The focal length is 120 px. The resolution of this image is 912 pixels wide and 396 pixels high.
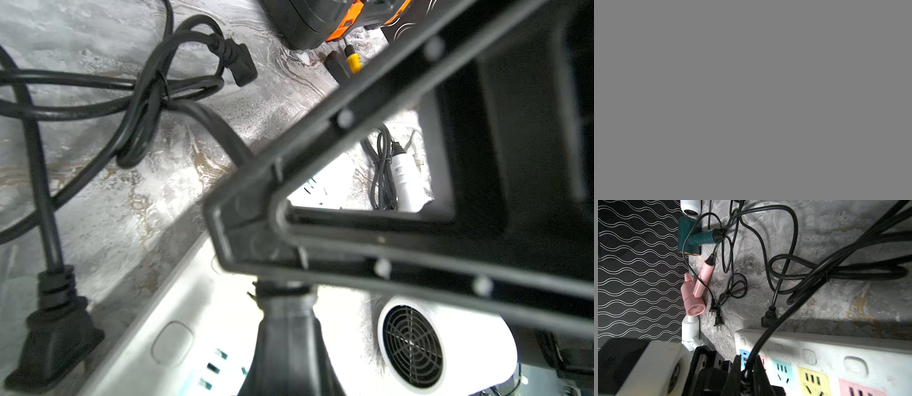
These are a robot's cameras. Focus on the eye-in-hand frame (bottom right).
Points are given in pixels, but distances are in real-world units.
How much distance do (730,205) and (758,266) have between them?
162mm

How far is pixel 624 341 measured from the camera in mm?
84

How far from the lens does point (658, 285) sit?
0.529 meters

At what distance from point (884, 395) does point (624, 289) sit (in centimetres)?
74.5

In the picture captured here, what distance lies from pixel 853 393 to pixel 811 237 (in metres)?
0.169

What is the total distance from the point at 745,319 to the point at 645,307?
21.16 inches

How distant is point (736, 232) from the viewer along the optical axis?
0.263 m

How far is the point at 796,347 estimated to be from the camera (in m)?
0.154

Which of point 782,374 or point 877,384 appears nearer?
point 877,384

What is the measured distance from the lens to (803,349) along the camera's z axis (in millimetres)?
149

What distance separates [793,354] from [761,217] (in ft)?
0.729

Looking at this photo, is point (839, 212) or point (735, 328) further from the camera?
point (735, 328)

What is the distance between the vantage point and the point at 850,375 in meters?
0.118

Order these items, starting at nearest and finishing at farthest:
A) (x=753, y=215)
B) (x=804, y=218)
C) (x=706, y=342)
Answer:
1. (x=804, y=218)
2. (x=753, y=215)
3. (x=706, y=342)

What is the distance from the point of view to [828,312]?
0.502 ft

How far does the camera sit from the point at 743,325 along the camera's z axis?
276 millimetres

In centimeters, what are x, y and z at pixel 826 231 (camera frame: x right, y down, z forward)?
(8.9, -7.7, 14.8)

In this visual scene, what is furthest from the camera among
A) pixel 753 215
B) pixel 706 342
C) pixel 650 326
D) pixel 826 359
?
pixel 650 326

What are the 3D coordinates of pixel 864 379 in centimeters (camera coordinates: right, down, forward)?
(9.7, 6.8, 11.1)

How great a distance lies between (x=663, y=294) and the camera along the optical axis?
54.7 cm

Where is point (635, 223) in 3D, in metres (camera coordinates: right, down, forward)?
(-0.493, -0.286, 0.441)

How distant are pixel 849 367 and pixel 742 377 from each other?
108 mm
